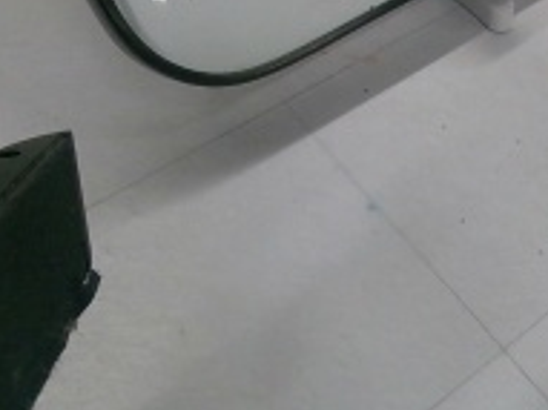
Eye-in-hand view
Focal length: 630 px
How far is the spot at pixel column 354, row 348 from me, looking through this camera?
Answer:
roughly 14.7 cm
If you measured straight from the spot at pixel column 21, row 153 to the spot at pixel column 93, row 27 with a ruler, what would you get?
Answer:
roughly 12.1 cm
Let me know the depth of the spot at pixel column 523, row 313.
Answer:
roughly 15.2 cm
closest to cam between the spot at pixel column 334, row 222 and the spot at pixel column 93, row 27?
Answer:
the spot at pixel column 334, row 222
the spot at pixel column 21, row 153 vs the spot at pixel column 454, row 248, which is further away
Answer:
the spot at pixel column 454, row 248
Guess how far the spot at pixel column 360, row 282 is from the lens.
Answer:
roughly 15.6 cm
